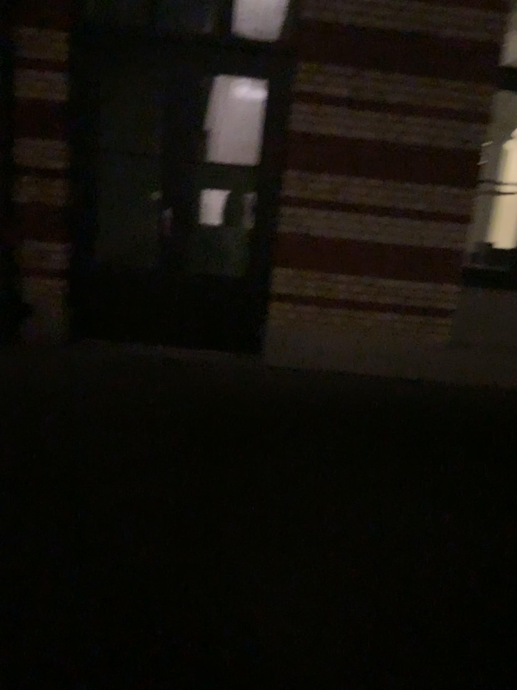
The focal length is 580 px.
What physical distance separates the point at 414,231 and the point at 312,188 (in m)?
0.90

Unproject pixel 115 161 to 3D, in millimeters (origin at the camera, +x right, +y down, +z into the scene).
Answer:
(-1150, -1425, 4684)

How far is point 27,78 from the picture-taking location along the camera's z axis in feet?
14.0

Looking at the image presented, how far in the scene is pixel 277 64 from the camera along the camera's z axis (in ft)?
14.7

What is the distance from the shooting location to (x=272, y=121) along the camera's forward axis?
462 cm

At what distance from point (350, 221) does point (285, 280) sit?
2.30 ft

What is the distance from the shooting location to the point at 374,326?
15.9 ft

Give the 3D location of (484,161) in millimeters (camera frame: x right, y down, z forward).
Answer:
(1792, -1384, 4551)

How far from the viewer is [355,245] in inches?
184

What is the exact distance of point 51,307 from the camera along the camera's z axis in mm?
4742

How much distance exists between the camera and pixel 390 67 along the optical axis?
4348 mm

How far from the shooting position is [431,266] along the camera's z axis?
4.73 metres

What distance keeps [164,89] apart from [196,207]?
94 cm

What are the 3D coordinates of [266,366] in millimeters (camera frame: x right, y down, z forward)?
(76, 244, 4840)

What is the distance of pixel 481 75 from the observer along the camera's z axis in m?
4.38

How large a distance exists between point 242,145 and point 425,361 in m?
2.36
